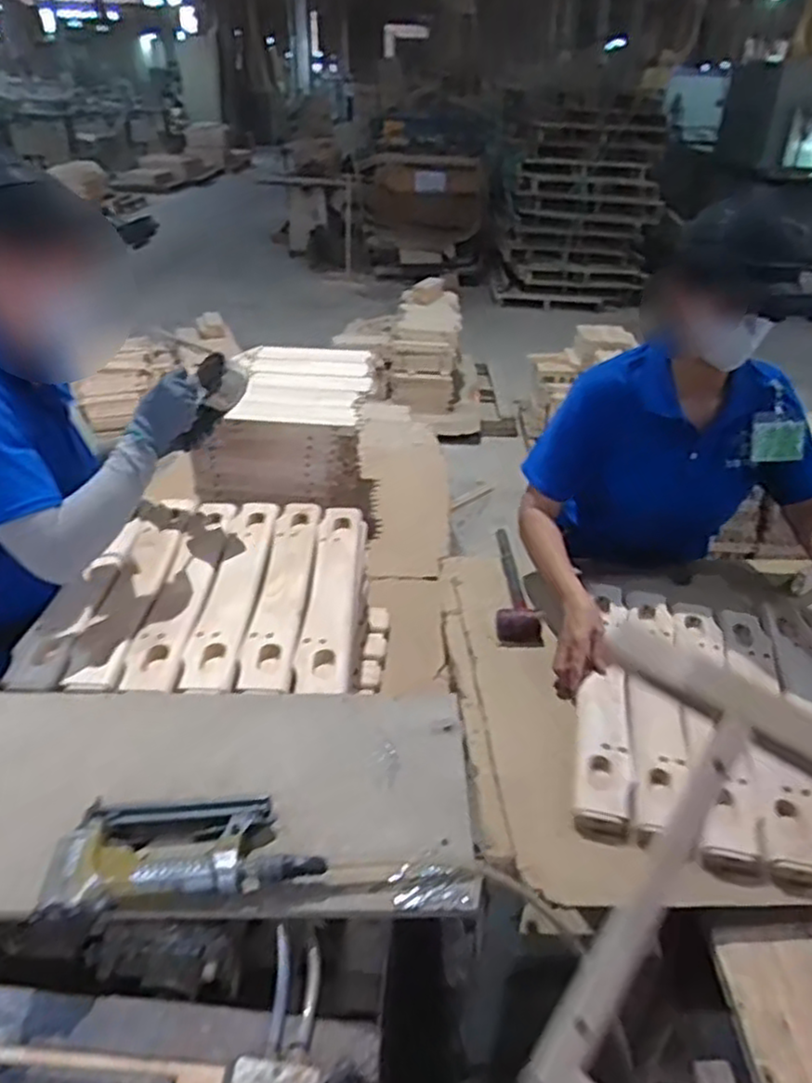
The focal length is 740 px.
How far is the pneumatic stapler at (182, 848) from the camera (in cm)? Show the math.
Endpoints: (44, 880), (327, 861)
Physical size ≈ 27.1 cm
Size in the image = √((327 − 44)² + (880 − 861)²) = 284 px
Distance = focal length × physical size ÷ size in the image = 740 × 27.1 ÷ 284 = 70.6 cm
